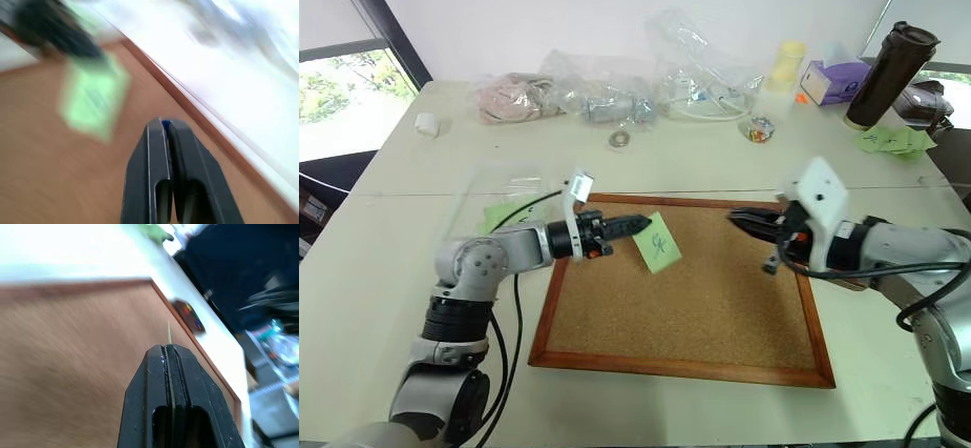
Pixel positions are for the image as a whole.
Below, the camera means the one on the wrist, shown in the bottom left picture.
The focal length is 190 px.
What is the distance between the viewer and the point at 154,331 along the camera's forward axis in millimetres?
282

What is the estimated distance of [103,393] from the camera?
0.157 meters

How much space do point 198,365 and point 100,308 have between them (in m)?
0.170

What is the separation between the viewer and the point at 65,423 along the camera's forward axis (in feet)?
0.402

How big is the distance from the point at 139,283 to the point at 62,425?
0.273 m

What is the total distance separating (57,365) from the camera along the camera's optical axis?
0.142 m

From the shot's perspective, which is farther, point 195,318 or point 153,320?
point 195,318

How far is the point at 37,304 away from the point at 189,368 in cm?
14.7

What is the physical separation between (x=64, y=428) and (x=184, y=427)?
9.5cm

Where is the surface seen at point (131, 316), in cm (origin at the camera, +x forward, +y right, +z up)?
(25.6, -2.5, 2.8)

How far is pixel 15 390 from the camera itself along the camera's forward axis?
4.43 inches

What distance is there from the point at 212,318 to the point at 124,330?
50.7 cm

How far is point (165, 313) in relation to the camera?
0.352 meters

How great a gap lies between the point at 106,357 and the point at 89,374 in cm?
2.9

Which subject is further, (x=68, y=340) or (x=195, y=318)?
(x=195, y=318)

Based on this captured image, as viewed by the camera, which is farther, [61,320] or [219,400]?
[61,320]

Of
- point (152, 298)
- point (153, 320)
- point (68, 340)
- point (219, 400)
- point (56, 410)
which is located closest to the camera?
point (219, 400)

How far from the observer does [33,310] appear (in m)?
0.151

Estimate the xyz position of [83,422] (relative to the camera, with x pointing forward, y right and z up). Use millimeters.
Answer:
(131, -48, -62)

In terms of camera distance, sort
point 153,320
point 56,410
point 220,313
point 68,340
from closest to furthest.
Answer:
1. point 56,410
2. point 68,340
3. point 153,320
4. point 220,313

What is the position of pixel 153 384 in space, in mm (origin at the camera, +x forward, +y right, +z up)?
(63, 2, -17)

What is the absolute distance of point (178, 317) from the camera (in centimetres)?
37.3

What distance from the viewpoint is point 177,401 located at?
59 mm
